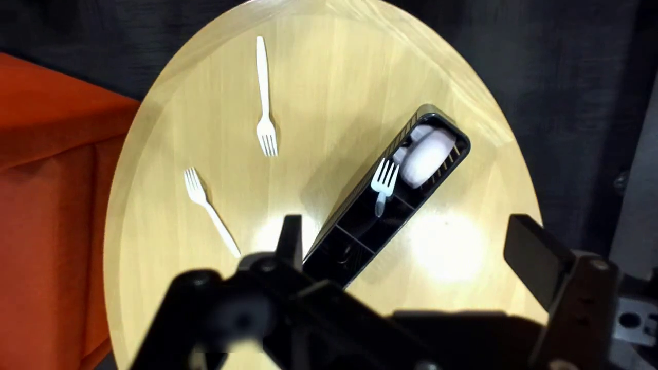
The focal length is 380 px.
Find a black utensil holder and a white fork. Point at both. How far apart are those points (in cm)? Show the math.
Black utensil holder: at (355, 234), depth: about 44.6 cm
White fork: at (266, 132), depth: about 51.5 cm
Offset in the image plane: about 17.6 cm
Depth offset = 51.5 - 44.6 = 6.9 cm
Total distance = sqrt(offset in the image plane^2 + depth offset^2) = sqrt(17.6^2 + 6.9^2) = 18.9 cm
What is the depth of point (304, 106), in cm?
50.3
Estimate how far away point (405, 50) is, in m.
0.46
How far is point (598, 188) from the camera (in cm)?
99.3
